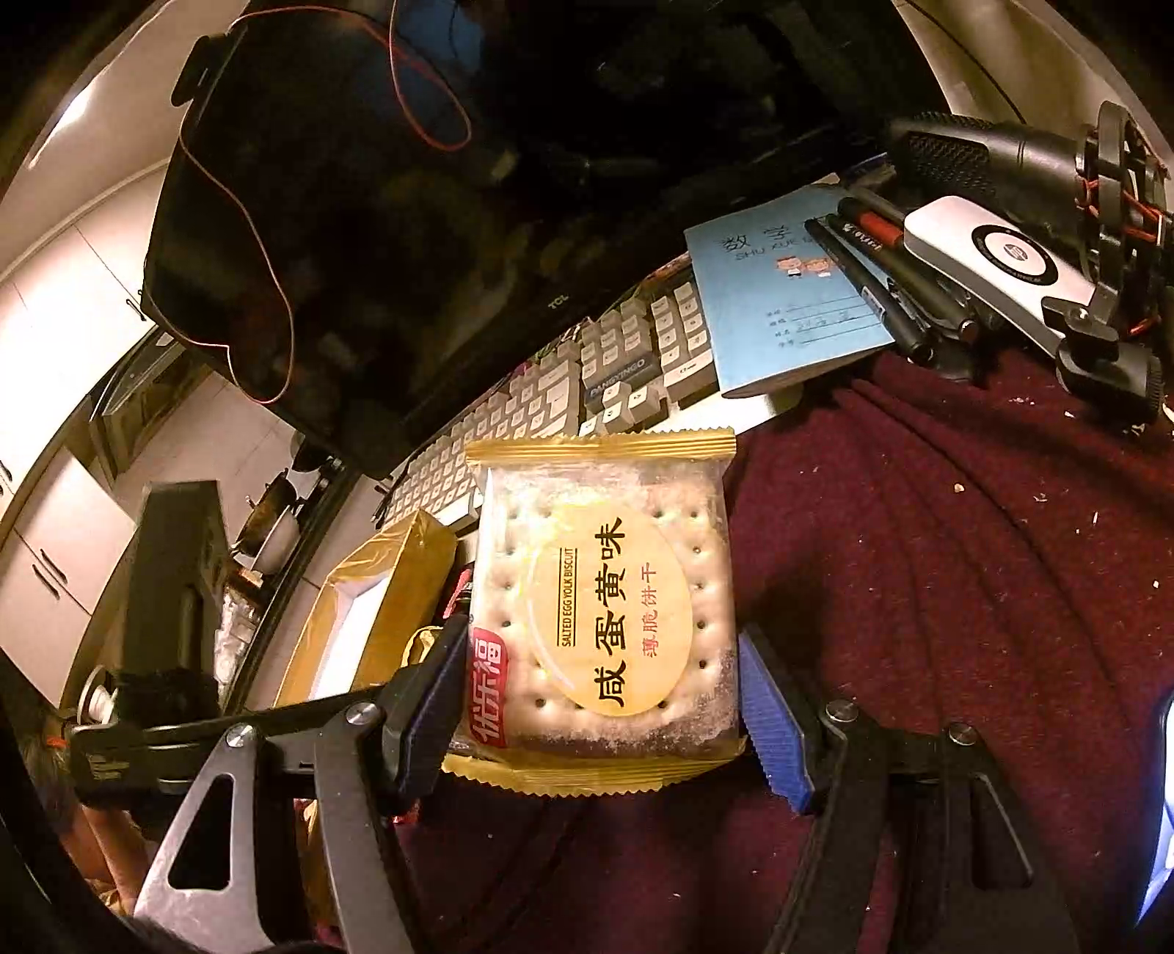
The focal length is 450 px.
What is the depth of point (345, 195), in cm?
25.2
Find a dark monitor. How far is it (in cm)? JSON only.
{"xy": [425, 263], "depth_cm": 31.2}
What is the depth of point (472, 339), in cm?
37.5
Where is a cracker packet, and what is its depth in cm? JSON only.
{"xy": [601, 630], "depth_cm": 10.5}
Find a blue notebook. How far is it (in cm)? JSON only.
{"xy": [784, 316], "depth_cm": 19.0}
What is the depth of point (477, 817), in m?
0.163
